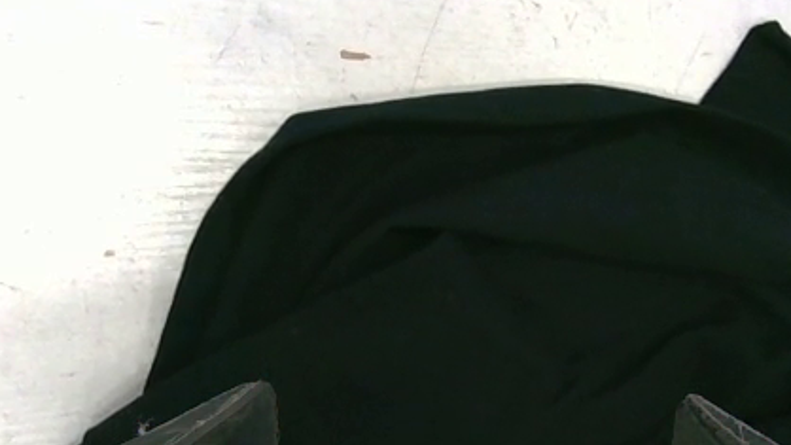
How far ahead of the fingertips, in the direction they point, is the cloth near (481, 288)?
4.9in
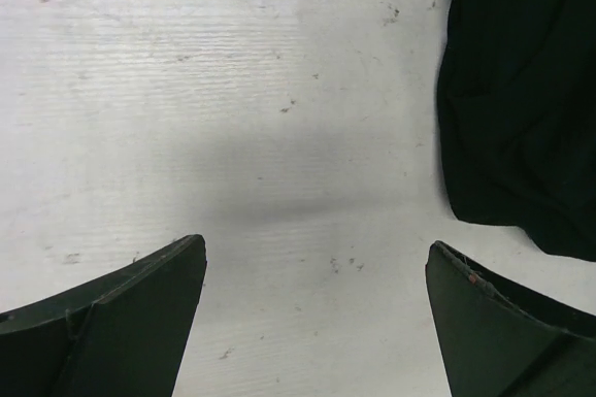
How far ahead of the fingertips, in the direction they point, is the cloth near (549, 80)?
4.3in
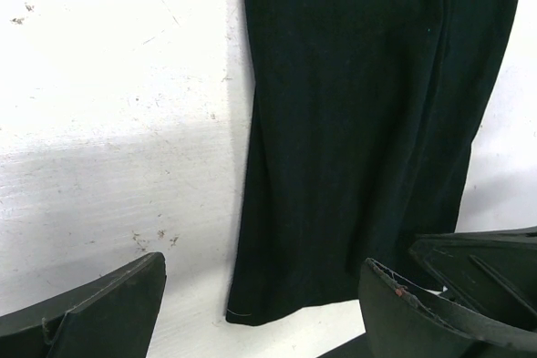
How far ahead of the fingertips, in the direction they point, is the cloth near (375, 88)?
5.0in
